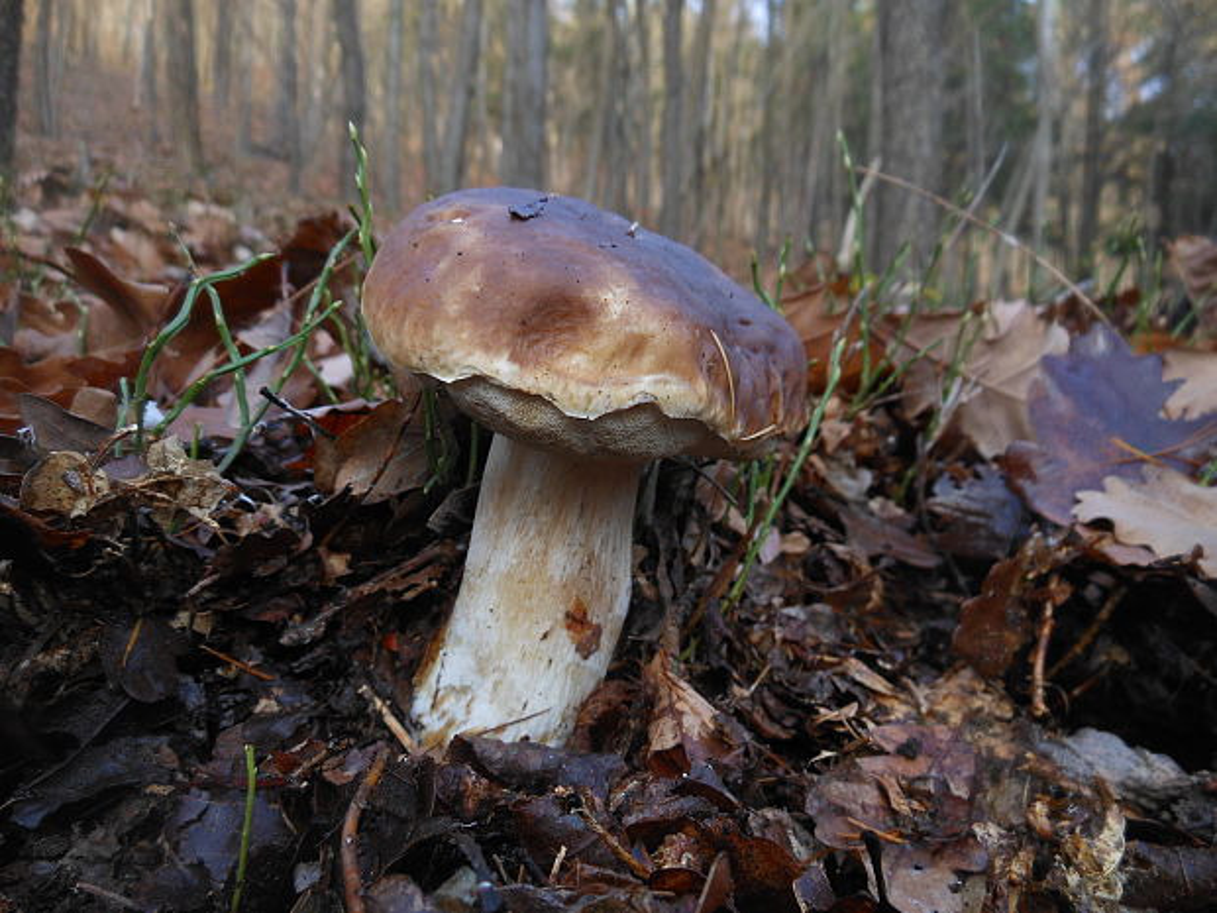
Find the depth of the fallen leaf near column 1098, row 425.
Its depth is about 28.5 centimetres.
From this vantage point, how far off is the thin twig near column 994, row 230?
Around 31.4 centimetres.
Tell me the distance from the viewpoint to the mushroom near column 564, row 425.
Depth: 18.6 centimetres.
need distance the mushroom stem near column 534, row 599 to the mushroom near column 564, row 425
Looks like 5.6 centimetres.
Looking at this photo, is the mushroom stem near column 534, row 599 or the dry brown leaf near column 980, row 370 farther from where the picture was taken?
I'd go with the dry brown leaf.
delta depth the spot at column 322, row 648 vs the spot at column 442, row 332?
Something like 4.5 centimetres.
